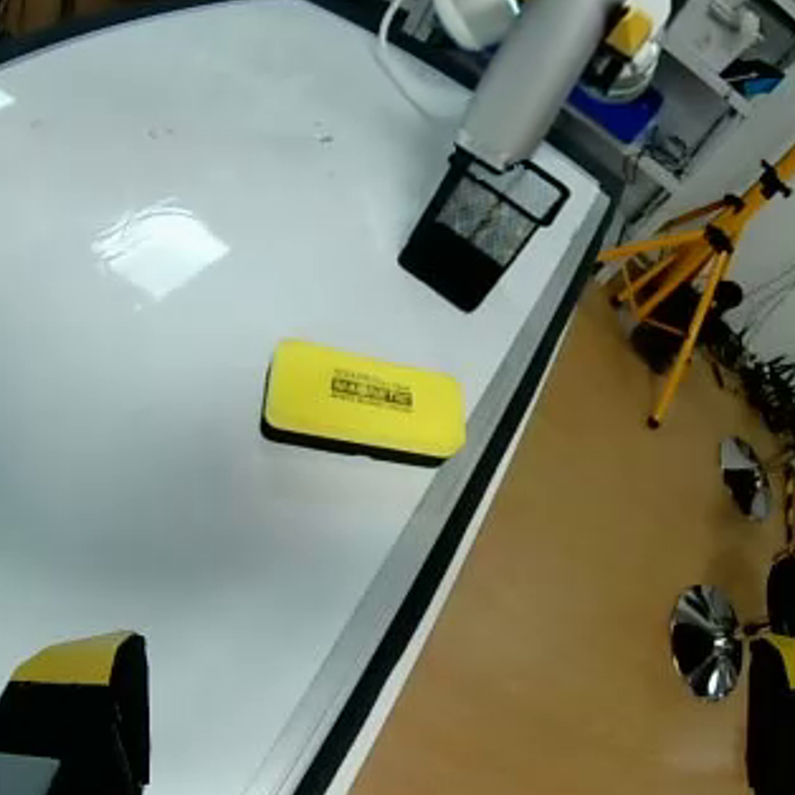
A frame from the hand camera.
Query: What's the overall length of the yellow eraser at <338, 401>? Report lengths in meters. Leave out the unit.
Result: 0.108
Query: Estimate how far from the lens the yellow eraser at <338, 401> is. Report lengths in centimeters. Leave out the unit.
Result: 27.2
